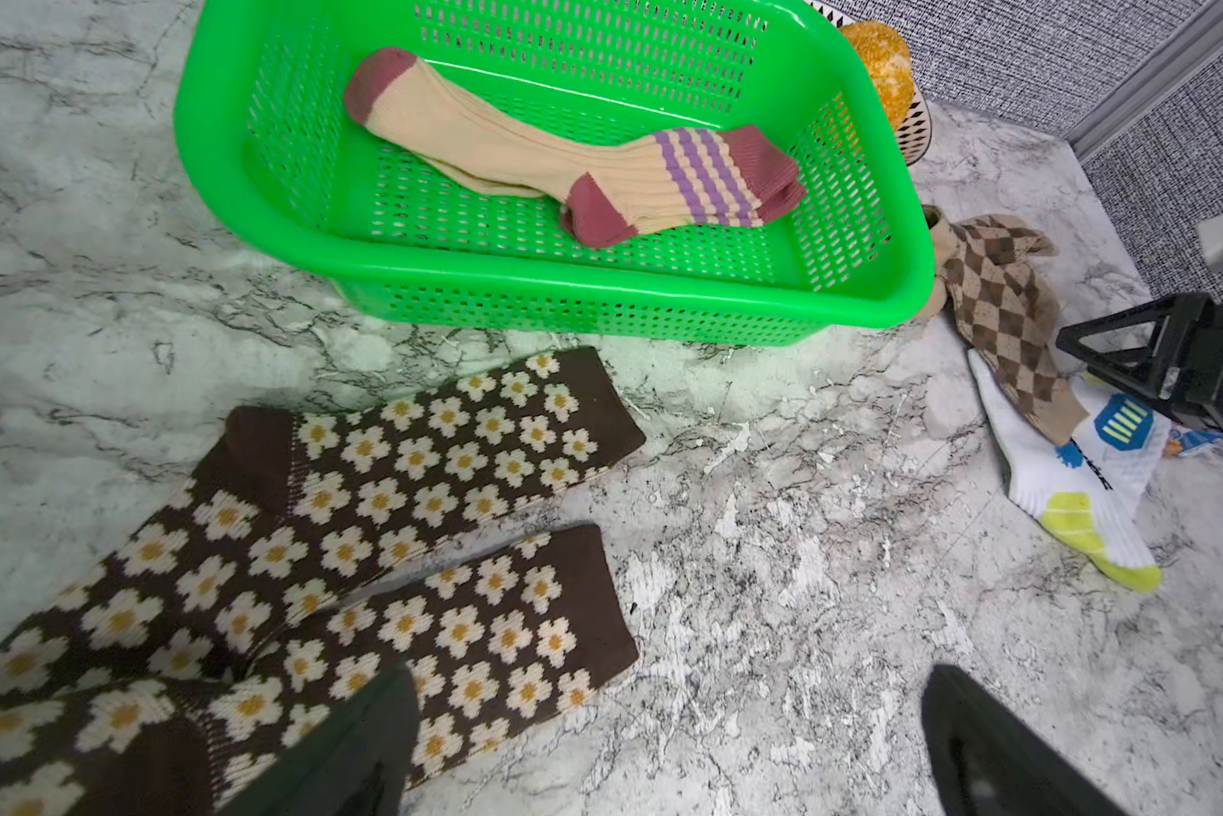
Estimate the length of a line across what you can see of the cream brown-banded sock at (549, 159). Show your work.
Physical size ~ 29.4 cm
Edges: (351, 116), (787, 212)
Size in the image = sqrt((787 - 351)**2 + (212 - 116)**2) = 446 px
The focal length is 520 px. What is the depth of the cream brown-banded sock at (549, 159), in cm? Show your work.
Distance from the camera = focal length * physical size / size in the image = 520 * 29.4 / 446 = 34.3 cm
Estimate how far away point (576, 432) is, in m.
0.29
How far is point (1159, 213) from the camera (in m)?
0.67
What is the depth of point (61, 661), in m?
0.19
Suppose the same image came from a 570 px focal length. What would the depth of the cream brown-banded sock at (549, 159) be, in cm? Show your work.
Distance from the camera = focal length * physical size / size in the image = 570 * 29.4 / 446 = 37.6 cm
